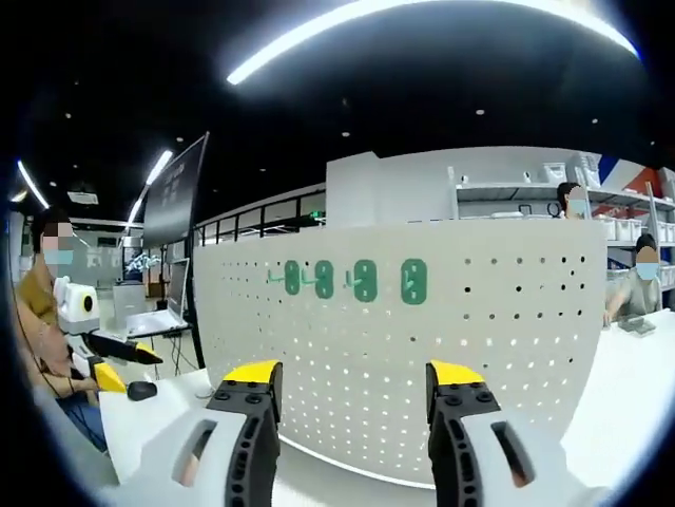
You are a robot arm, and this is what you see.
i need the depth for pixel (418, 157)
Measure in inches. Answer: I'd say 102.9 inches.
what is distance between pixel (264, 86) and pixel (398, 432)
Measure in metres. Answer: About 2.531 metres, straight-line.
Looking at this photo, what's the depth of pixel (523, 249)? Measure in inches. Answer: It's 6.3 inches away.
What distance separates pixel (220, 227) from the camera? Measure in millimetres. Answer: 4943 millimetres.
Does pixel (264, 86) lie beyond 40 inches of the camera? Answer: Yes.
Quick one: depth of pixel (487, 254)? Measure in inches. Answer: That's 7.0 inches.
